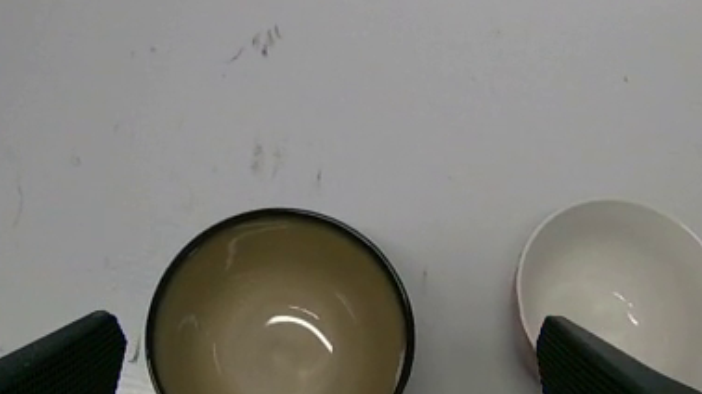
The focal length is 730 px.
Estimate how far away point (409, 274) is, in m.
0.42
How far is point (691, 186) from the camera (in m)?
0.47
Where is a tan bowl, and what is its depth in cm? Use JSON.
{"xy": [281, 335], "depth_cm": 38.5}
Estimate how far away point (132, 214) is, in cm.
41.8
